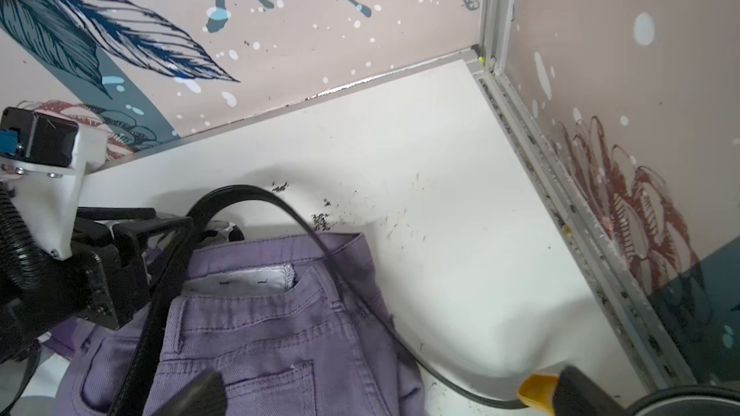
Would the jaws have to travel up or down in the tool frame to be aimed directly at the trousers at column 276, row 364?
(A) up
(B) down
B
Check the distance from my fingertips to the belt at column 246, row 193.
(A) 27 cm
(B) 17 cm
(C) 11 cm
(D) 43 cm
D
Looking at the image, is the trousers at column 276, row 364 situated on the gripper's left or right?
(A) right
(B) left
B
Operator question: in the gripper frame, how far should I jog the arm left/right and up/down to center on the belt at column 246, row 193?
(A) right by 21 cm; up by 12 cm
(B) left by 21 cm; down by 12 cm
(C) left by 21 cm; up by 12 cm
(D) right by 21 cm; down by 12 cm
B
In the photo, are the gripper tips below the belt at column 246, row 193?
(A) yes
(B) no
A
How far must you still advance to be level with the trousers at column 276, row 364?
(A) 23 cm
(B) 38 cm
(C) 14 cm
C
